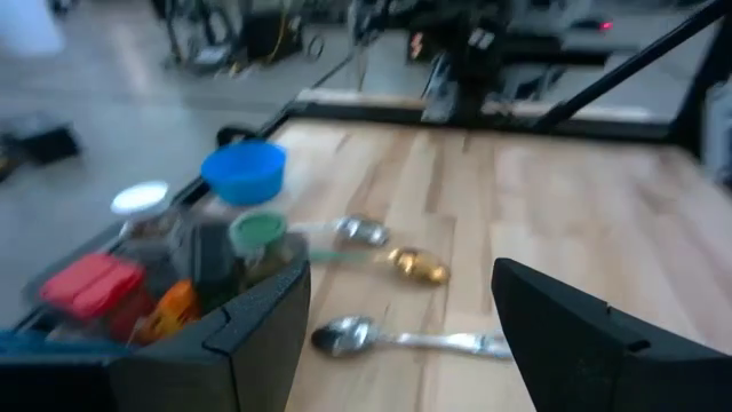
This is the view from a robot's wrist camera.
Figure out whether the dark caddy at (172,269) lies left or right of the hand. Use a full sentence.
To bring the tool in line with the dark caddy at (172,269), nudge it left.
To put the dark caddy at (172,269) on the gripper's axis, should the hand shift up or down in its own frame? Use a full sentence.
In the gripper frame, pointing straight at the dark caddy at (172,269) requires the gripper to move down.
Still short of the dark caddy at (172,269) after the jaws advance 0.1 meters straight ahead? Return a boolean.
True
